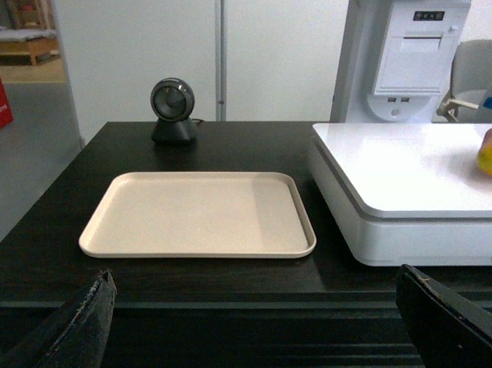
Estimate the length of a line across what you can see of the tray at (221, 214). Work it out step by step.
Actual span ≈ 30.1 cm
Endpoints: (93, 214), (306, 214)
Apparent span = 306 - 93 = 213 px
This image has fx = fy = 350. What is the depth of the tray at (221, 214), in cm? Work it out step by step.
Distance from the camera = focal length · actual span / apparent span = 350 · 30.1 / 213 = 49.5 cm
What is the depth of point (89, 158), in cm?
69.2
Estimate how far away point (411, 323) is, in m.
0.093
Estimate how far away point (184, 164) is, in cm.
66.5
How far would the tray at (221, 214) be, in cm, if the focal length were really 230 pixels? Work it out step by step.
Distance from the camera = focal length · actual span / apparent span = 230 · 30.1 / 213 = 32.5 cm
